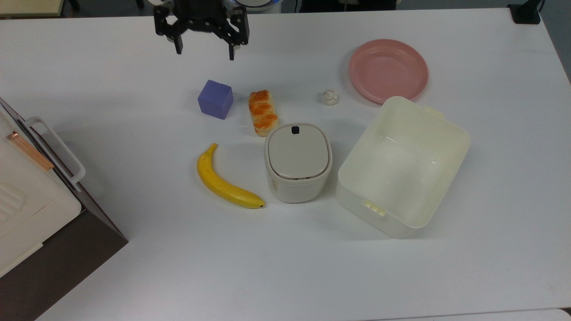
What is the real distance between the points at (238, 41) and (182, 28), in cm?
9.1
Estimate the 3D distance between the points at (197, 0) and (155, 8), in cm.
9.2
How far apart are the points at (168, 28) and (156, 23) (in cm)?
2.4
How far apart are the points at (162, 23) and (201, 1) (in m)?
0.109
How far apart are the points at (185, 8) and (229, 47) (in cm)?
11.4
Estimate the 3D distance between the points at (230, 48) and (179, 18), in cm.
9.4
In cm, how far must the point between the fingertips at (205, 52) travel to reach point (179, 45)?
4.7
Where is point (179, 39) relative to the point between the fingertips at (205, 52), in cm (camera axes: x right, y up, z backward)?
-4.1, 1.8, 1.8
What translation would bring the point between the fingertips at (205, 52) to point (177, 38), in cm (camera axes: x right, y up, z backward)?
-4.1, 1.4, 3.6
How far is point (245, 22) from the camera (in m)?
0.640
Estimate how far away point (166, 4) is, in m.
0.616
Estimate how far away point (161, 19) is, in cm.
63.0
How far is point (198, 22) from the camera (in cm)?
63.1
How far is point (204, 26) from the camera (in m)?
0.626
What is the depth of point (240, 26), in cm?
63.0
